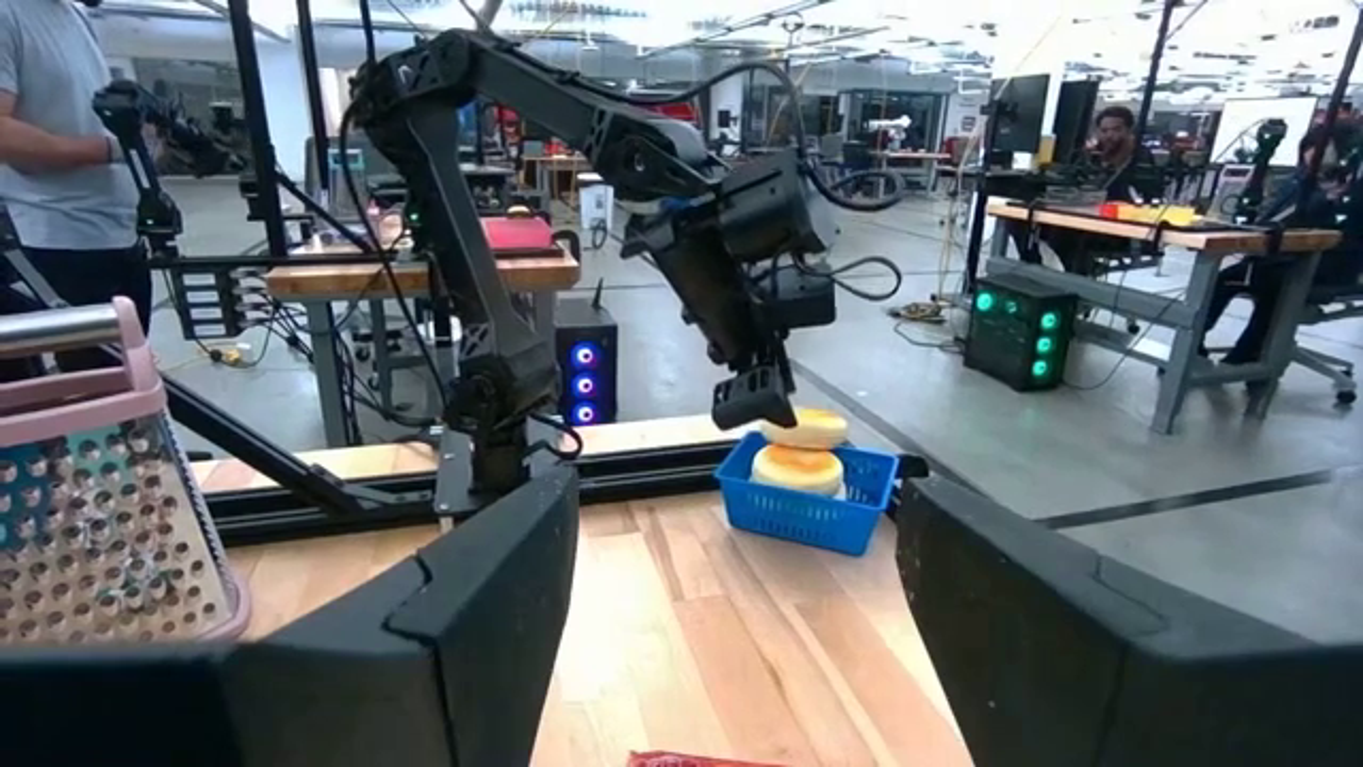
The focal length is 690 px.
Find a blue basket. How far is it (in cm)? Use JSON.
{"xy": [793, 514], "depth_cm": 62.1}
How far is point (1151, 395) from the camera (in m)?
3.32
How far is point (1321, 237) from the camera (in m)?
2.70
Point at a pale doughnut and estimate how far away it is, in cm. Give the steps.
Pixel: (820, 427)
Endpoints: (761, 428), (846, 428)
Size in the image = 846 − 761 = 85 px
True size ≈ 7.8 cm
Distance = focal length × true size / size in the image = 690 × 7.8 / 85 = 63.3 cm
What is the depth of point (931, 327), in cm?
437.3
